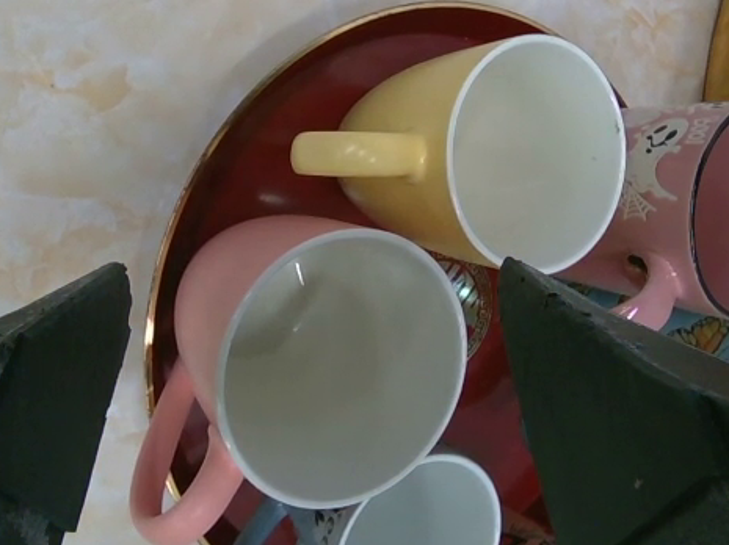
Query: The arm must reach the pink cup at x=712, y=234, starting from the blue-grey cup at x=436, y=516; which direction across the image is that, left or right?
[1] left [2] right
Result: 2
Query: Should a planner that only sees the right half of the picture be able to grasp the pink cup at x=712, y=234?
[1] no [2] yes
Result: 2
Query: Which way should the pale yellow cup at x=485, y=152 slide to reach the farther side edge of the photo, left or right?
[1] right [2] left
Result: 2
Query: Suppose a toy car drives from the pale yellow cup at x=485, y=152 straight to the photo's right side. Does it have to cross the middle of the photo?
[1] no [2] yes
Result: 1
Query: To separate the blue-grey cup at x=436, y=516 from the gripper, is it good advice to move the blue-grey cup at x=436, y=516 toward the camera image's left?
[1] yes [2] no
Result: 2
